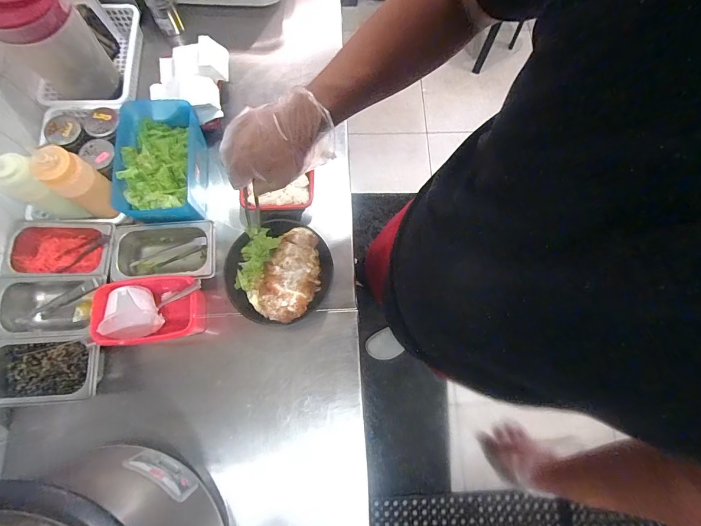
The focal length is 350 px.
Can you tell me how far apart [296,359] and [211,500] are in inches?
9.76

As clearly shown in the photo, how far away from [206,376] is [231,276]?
0.198 metres

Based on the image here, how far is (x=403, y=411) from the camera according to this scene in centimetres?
142.2

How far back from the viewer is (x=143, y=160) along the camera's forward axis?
2.040 ft

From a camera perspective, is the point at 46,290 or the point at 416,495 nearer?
the point at 46,290

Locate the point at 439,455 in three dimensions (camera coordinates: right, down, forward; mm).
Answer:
(349, 762, 1389)

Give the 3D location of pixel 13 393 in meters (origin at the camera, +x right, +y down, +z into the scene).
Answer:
(-0.547, 0.212, 0.568)

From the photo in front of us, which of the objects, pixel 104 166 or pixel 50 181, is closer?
pixel 50 181

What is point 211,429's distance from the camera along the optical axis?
1.940 ft

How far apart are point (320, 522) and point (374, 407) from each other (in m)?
0.858

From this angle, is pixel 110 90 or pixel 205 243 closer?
pixel 205 243

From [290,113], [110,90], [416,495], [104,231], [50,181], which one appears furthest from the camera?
[416,495]

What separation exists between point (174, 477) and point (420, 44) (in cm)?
66.1

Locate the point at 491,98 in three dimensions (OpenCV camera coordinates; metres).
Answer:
(0.676, -0.793, 1.700)

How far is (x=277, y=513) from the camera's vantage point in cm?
57.6

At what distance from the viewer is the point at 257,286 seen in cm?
61.6

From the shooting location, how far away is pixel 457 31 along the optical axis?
40.1 centimetres

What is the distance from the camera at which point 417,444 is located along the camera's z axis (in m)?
1.391

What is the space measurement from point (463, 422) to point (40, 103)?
65.00 inches

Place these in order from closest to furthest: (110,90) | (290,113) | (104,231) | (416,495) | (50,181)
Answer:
(290,113)
(50,181)
(104,231)
(110,90)
(416,495)

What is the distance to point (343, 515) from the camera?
58.3cm

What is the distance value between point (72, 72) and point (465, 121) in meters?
1.548

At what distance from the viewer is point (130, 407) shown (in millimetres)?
613
